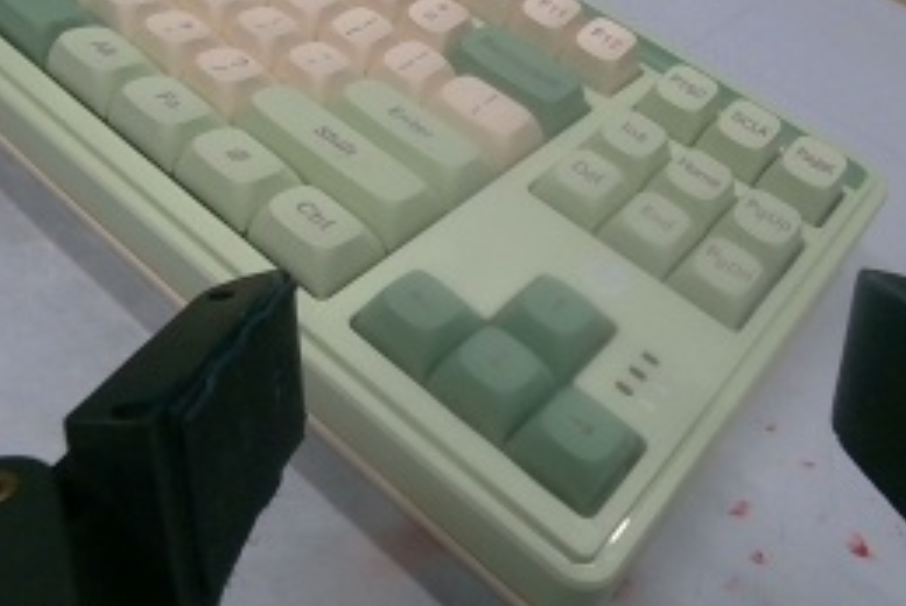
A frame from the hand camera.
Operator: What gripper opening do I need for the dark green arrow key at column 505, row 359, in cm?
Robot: 1.7 cm
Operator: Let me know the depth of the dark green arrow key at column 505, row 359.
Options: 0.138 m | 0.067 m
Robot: 0.138 m
